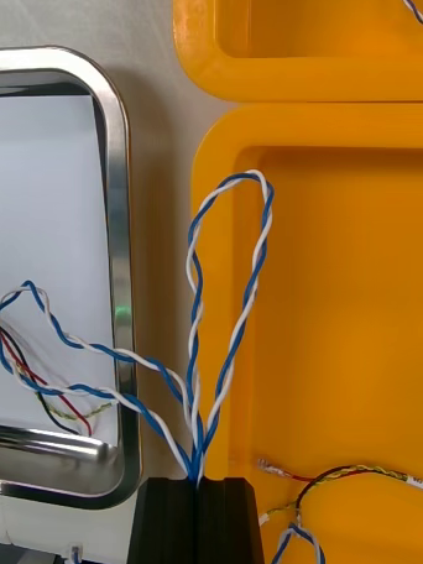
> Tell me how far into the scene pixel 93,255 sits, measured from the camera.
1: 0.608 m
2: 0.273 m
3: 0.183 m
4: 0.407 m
2
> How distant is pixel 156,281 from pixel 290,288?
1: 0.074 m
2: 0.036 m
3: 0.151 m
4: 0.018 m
1
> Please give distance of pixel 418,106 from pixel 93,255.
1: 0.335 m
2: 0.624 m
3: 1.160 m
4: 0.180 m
4
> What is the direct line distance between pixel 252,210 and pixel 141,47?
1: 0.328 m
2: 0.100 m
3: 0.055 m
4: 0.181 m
2
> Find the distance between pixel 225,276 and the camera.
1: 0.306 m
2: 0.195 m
2
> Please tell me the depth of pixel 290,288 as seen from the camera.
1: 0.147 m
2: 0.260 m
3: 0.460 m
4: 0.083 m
2
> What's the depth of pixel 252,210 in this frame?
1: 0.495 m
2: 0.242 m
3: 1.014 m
2
